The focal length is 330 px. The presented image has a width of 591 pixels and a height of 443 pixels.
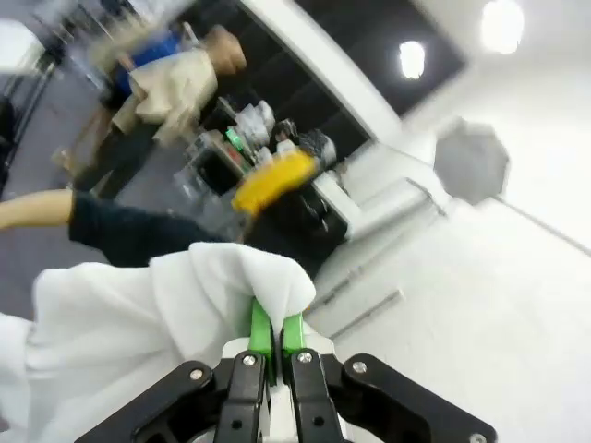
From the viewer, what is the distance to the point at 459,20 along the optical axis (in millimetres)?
3968

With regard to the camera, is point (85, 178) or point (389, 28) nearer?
point (85, 178)

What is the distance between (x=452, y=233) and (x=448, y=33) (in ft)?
13.474

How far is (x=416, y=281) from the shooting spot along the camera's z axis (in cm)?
260.4

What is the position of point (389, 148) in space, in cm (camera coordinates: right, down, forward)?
(151.8, -134.7, 519.9)

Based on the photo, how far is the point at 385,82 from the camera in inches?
209.69

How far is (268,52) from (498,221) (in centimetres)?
497.8

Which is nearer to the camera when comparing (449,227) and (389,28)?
(449,227)

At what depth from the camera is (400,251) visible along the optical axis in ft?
10.293

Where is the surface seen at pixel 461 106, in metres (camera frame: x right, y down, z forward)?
(2.373, -1.784, 4.175)

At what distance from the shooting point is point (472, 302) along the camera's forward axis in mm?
1957

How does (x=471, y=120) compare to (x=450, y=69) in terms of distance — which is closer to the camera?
(x=471, y=120)

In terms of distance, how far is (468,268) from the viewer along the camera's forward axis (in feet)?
7.272

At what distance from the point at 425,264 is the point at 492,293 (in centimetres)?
84.5

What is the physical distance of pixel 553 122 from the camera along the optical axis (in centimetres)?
231.1

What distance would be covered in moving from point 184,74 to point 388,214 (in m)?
2.388

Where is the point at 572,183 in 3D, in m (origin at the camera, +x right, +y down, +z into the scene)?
(1.958, -0.337, 1.763)

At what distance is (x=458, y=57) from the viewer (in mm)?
4925

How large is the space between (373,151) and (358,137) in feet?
1.532

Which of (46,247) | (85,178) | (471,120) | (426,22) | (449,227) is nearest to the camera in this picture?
(46,247)

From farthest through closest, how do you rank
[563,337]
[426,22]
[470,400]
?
1. [426,22]
2. [470,400]
3. [563,337]

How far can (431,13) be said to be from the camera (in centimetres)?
443.9

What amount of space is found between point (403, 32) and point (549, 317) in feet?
17.368
